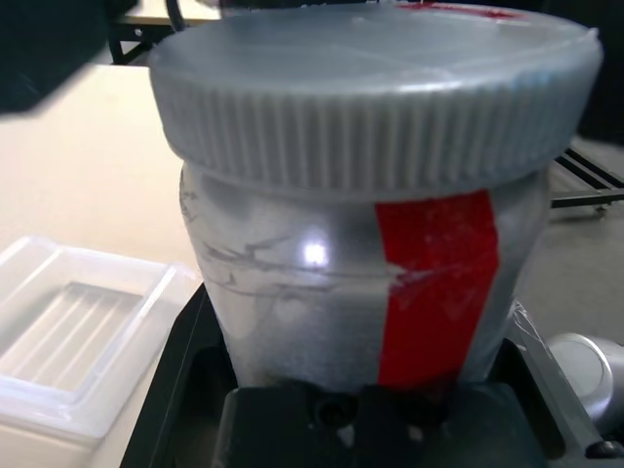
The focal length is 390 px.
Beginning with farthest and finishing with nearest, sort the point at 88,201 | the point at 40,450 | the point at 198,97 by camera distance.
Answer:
the point at 88,201 → the point at 40,450 → the point at 198,97

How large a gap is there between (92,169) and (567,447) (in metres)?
0.43

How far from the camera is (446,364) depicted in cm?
6.4

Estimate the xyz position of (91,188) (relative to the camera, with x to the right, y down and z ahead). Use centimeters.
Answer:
(-20.8, -4.5, 35.7)

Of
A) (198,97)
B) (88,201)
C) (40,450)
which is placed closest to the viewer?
(198,97)

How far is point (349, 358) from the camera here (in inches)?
2.44

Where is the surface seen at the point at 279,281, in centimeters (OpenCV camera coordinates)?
(-0.5, 0.7, 5.8)

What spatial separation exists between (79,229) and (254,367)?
0.30 meters

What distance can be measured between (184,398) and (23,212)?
0.33 meters

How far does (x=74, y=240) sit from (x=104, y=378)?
138mm

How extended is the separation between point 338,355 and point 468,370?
24 millimetres

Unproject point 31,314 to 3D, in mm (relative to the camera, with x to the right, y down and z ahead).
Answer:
(-174, 48, 235)

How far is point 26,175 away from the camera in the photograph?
0.36 meters

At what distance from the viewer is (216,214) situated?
0.06 metres

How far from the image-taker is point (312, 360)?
0.06 m

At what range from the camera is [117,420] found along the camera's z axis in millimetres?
194

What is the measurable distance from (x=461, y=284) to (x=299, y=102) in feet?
0.11

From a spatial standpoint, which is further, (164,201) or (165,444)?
(164,201)

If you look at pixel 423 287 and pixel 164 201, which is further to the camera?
pixel 164 201

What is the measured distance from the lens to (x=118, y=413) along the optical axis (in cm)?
19.7

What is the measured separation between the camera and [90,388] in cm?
20.1

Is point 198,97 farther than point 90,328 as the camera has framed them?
No

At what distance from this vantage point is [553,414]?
2.61 inches
